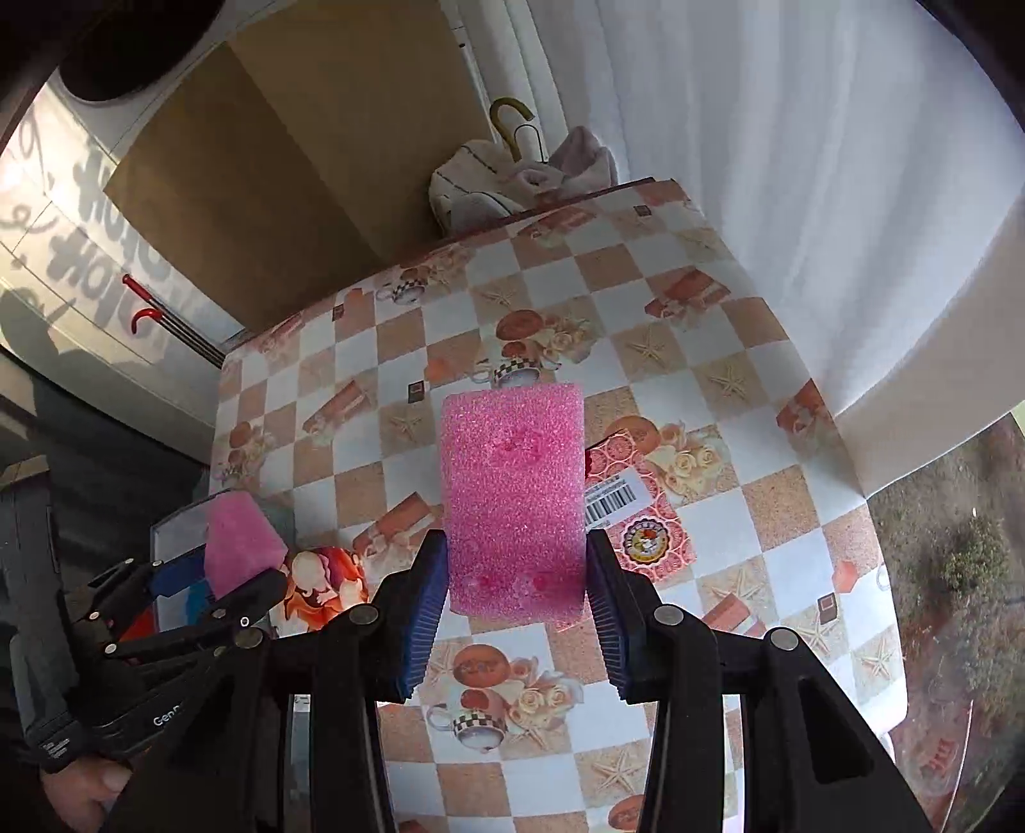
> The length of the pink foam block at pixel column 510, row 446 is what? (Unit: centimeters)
about 6.9cm
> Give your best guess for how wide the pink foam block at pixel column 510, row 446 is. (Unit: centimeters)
about 4.0cm
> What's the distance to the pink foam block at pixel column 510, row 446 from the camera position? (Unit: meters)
about 0.112m
